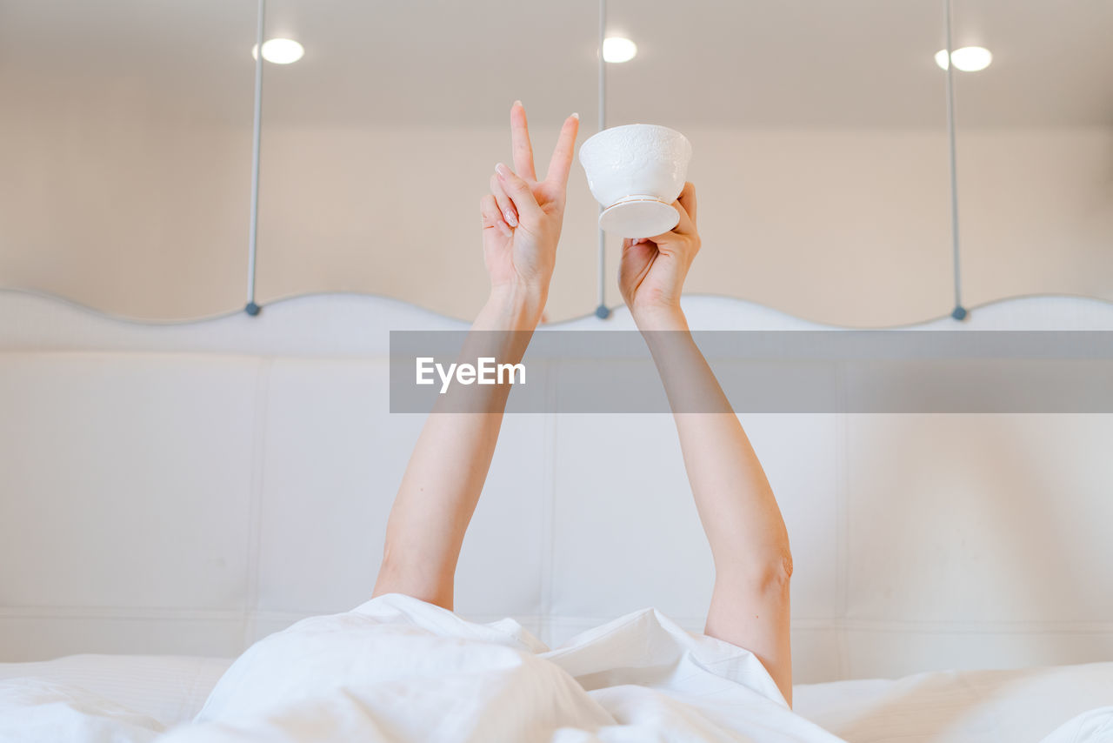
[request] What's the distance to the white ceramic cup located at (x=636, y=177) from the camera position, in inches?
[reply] 44.5 inches
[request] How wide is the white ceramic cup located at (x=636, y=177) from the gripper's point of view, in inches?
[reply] 3.9 inches
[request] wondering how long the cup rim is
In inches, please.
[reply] 3.7 inches
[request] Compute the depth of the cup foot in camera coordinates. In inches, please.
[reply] 45.9 inches
